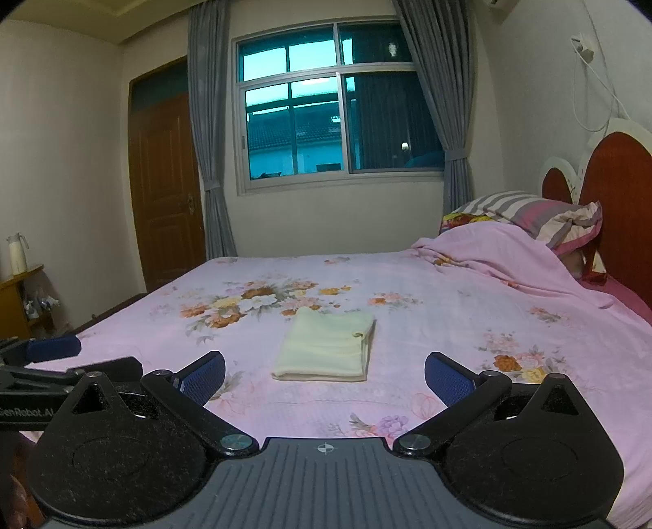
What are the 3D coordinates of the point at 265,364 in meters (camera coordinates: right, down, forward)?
(-0.119, 0.173, 0.600)

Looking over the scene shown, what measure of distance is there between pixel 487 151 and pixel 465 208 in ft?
3.289

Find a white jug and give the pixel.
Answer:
[17,254]

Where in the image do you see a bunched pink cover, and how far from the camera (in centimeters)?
(501, 261), 89.0 centimeters

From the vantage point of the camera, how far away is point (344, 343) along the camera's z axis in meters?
0.629

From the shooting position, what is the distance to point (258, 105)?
6.874ft

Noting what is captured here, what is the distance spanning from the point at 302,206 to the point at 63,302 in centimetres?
204.3

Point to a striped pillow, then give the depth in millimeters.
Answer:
(546, 216), 857 millimeters

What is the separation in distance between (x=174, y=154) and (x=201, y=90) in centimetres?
58.6

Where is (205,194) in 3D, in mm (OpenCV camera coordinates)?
(-902, -660, 2115)

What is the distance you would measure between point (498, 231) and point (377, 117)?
151.4 centimetres

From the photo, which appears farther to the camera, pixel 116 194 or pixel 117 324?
pixel 116 194

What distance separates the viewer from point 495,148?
6.000ft

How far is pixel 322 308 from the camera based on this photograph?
874 millimetres

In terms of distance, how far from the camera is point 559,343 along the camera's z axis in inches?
21.01

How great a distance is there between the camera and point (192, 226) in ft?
7.500

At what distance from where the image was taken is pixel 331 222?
7.176 ft

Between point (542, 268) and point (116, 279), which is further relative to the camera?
point (116, 279)

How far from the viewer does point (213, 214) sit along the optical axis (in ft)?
7.026

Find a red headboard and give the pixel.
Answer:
(624,212)

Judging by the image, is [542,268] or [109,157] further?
[109,157]

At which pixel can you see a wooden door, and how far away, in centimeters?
[167,187], 222.8 centimeters
